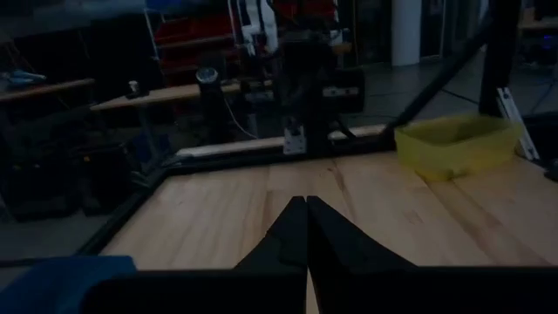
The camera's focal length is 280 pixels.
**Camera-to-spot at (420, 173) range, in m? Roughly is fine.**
Close to 0.50 m.

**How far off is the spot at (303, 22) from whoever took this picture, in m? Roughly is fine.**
Close to 0.45 m.

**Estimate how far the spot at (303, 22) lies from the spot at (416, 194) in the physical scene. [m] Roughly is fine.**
Around 0.33 m.

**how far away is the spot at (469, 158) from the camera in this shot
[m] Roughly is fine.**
About 0.46 m from the camera.

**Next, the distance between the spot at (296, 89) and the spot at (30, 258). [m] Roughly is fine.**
They're about 2.36 m apart.

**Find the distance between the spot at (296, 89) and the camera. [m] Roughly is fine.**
The camera is 0.38 m from the spot at (296, 89).

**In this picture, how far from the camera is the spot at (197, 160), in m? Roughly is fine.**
About 0.68 m from the camera.

